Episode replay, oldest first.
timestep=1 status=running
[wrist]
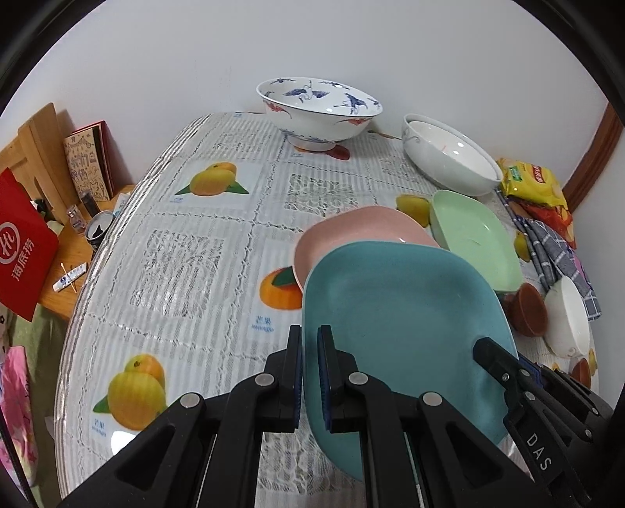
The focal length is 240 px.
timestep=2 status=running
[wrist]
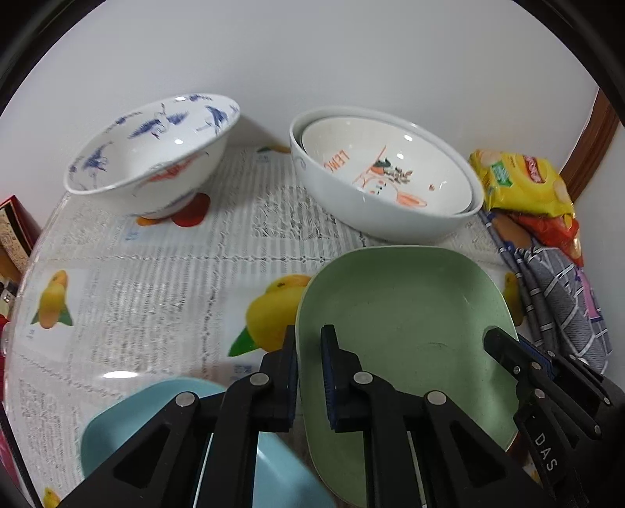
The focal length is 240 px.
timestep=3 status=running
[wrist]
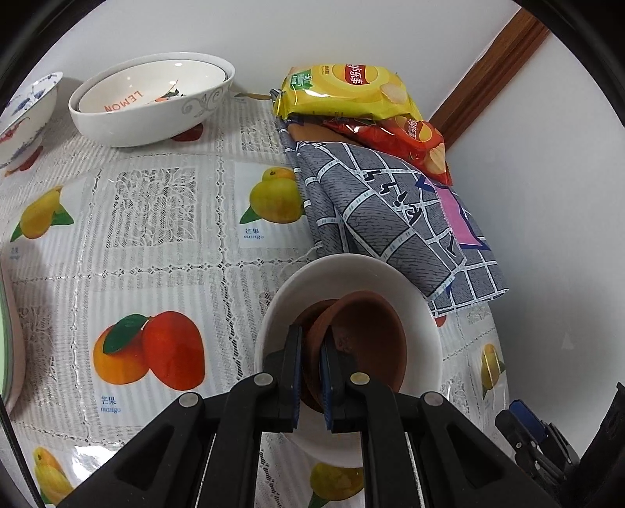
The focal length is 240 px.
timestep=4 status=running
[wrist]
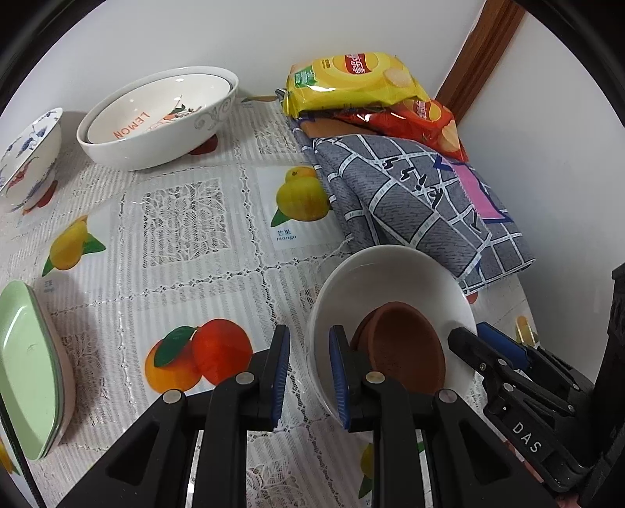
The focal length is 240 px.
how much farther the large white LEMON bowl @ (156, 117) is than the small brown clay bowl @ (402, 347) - 8.2 cm
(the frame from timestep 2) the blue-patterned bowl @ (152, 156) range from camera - 21.8 cm
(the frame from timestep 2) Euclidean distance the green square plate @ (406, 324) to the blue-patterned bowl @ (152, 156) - 31.6 cm
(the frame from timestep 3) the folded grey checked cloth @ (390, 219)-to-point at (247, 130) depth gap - 8.9 cm
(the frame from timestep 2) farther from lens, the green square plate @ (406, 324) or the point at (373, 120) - The point at (373, 120)
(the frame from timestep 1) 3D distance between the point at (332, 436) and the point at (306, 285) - 8.1 cm
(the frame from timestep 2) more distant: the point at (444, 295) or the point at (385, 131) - The point at (385, 131)
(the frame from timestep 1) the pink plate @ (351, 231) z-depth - 22.0 cm
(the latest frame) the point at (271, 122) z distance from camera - 27.3 cm
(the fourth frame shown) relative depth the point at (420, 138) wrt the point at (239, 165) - 5.1 cm
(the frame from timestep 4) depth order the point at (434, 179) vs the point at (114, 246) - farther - The point at (434, 179)
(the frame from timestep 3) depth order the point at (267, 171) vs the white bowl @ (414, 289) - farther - The point at (267, 171)
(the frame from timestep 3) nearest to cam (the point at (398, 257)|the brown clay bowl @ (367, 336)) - The brown clay bowl @ (367, 336)
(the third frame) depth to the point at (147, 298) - 13.9 cm
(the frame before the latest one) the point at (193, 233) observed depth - 17.2 cm
